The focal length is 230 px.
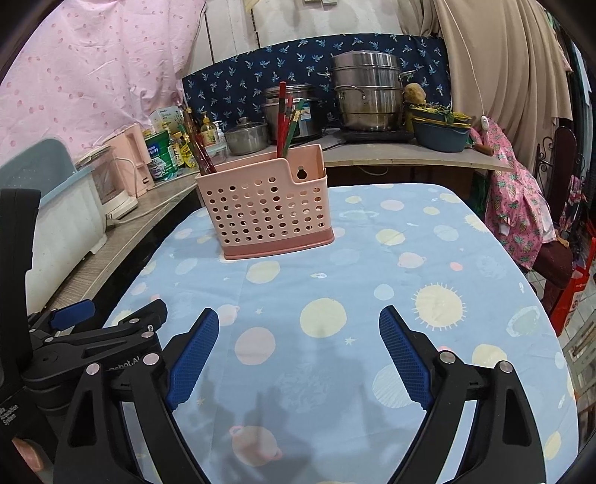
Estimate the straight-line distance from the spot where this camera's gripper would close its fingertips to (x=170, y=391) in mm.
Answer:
84

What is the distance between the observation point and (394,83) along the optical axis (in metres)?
0.627

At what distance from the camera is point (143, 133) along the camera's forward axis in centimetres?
78.4

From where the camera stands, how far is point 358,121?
744 millimetres

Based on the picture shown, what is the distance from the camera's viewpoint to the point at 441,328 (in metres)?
0.205

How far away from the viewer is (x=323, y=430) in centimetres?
15.3

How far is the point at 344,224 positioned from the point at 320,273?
12.8cm

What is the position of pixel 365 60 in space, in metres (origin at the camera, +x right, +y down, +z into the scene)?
(0.225, -0.653, 0.568)

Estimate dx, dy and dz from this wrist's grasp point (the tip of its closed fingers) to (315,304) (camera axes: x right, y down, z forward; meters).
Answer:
(0.018, 0.029, 0.141)

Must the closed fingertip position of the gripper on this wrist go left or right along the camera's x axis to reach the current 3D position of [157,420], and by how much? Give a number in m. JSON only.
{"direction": "left", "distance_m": 0.041}

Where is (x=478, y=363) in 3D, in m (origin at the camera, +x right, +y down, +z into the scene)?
(0.180, 0.114, 0.159)

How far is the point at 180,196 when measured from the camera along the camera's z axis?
534 millimetres

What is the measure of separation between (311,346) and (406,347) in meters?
0.160

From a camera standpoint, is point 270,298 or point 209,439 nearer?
point 209,439

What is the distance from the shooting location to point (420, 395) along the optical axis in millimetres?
63

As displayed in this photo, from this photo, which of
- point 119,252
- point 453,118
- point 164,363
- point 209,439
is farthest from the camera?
point 453,118

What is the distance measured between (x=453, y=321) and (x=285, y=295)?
0.683 feet

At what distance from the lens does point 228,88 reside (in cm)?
98.2

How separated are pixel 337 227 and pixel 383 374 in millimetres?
265

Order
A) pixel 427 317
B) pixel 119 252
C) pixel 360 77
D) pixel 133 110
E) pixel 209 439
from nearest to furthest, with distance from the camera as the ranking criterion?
pixel 209 439 < pixel 427 317 < pixel 119 252 < pixel 360 77 < pixel 133 110

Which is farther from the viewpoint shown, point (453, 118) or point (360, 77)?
point (360, 77)

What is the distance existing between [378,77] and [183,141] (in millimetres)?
883

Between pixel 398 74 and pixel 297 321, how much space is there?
884 millimetres

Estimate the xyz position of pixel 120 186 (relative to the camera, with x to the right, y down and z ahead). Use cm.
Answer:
(-58.3, -20.6, 56.2)

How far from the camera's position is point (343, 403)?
17.1 cm

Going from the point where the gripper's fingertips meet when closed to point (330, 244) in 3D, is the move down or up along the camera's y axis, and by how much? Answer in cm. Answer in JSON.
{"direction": "up", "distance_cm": 4.6}
